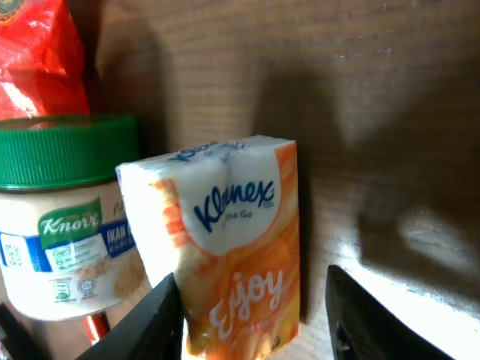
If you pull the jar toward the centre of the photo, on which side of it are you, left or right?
right

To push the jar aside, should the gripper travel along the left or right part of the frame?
left

